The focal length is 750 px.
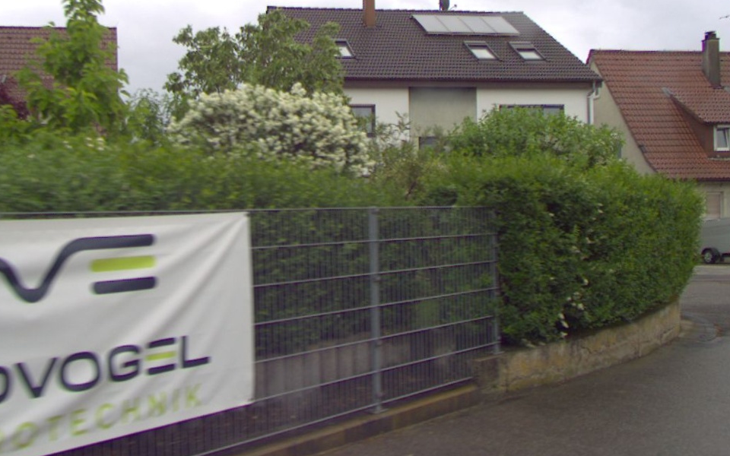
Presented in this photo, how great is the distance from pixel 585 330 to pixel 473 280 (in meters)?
1.71

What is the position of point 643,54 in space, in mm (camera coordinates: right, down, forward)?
(12857, -7929, 38599)

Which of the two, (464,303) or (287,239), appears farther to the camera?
(464,303)

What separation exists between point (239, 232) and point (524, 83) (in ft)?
98.3

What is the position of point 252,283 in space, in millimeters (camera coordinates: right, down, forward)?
(-707, 334, 4698)

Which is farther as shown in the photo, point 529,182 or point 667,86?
point 667,86

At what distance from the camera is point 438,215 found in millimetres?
6226

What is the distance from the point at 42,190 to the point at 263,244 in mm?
1375

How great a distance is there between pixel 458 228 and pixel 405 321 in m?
0.94

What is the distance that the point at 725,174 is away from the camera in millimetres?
34539

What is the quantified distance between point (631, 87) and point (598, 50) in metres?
2.44

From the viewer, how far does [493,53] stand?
110ft

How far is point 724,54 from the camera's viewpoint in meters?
38.9

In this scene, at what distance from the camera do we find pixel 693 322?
1073cm

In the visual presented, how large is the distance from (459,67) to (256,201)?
27984mm

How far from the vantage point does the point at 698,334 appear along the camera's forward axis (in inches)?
384

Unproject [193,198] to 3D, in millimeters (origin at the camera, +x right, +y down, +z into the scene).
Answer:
(-1011, -166, 4368)

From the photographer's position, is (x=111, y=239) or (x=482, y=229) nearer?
(x=111, y=239)

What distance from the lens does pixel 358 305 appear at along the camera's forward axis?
5.48 m

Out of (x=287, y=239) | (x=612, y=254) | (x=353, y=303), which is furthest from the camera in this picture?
(x=612, y=254)

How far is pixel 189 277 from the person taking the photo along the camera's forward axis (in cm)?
369

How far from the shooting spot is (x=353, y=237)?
552cm

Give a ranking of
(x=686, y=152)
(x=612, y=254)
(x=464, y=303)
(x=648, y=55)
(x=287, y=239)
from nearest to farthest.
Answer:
(x=287, y=239), (x=464, y=303), (x=612, y=254), (x=686, y=152), (x=648, y=55)
